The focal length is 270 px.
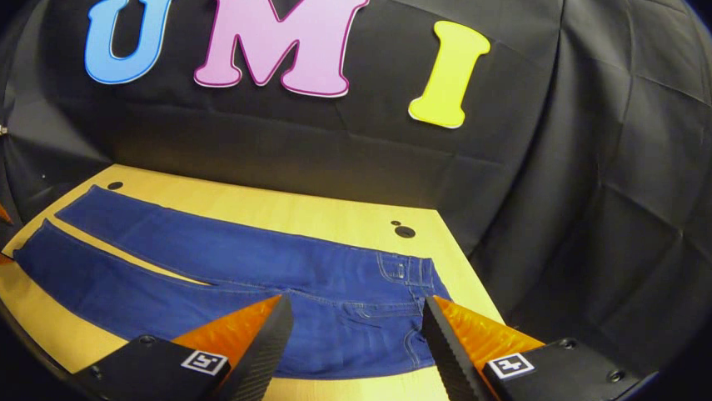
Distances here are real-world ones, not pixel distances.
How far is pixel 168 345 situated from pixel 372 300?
15.70 inches

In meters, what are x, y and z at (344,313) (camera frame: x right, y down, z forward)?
(-0.018, 0.206, 0.391)

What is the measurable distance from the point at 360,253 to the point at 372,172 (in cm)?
23.8

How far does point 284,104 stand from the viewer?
0.516 m

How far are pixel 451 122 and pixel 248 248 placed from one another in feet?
1.823

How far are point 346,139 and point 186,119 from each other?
381 mm

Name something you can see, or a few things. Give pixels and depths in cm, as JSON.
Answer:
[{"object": "waist", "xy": [415, 285], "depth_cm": 48.8}]

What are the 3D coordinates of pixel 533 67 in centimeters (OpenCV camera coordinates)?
(48.2, -39.3, 51.3)

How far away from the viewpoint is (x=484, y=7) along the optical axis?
0.407 m

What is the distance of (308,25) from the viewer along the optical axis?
0.407 meters

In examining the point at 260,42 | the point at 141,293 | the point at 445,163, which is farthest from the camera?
the point at 445,163

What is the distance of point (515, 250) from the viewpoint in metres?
0.753

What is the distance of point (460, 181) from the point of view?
72.4 cm

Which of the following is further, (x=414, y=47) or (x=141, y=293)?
(x=414, y=47)

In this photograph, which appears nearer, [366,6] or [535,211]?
[366,6]

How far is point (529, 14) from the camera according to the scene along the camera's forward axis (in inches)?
16.26

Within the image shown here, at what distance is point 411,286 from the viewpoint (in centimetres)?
48.3

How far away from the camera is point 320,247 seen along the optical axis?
527mm
